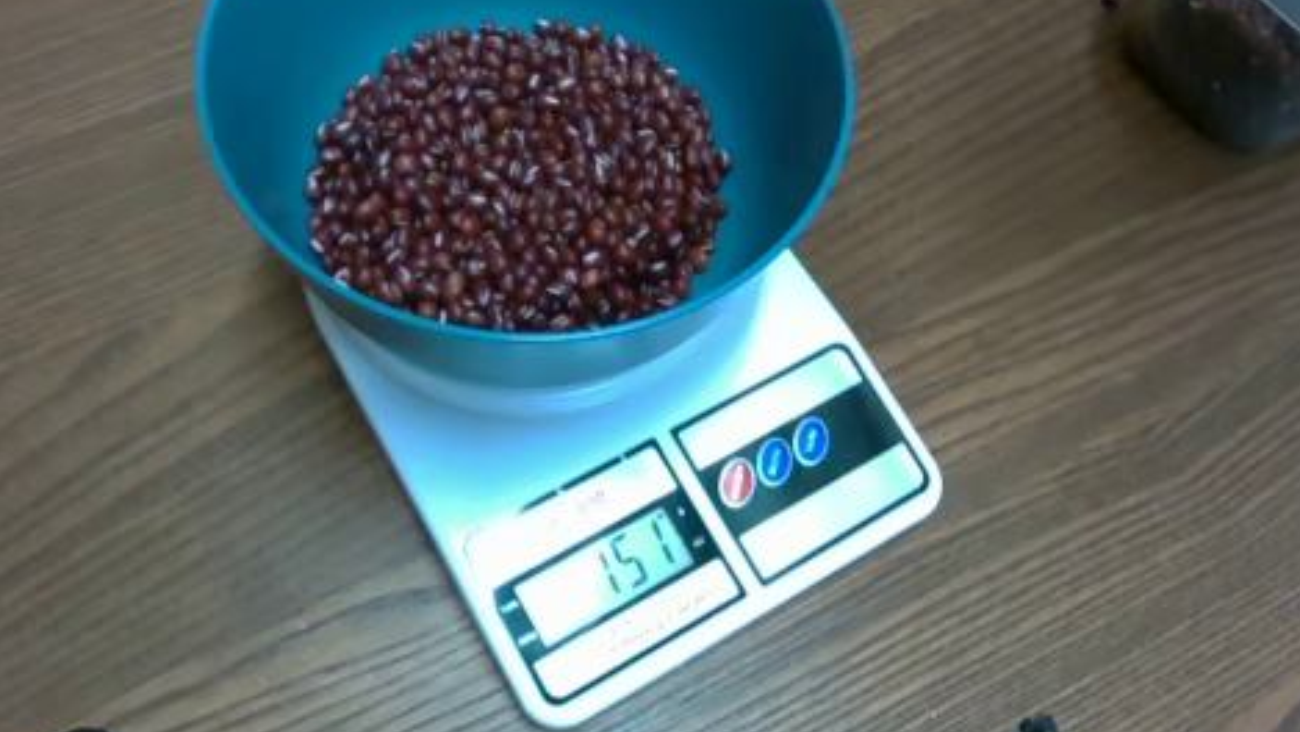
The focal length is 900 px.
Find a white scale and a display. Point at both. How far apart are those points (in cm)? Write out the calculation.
White scale: at (644, 500), depth ≈ 27.3 cm
Display: at (638, 555), depth ≈ 26.9 cm
Offset in the image plane ≈ 1.6 cm
Depth offset = 27.3 − 26.9 = 0.4 cm
Straight-line distance = √(offset in the image plane² + depth offset²) = √(1.6² + 0.4²) = 1.6 cm
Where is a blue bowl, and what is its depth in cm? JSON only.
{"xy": [306, 20], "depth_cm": 25.9}
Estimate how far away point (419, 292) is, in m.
0.25
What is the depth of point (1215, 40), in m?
0.33
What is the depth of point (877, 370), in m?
0.32
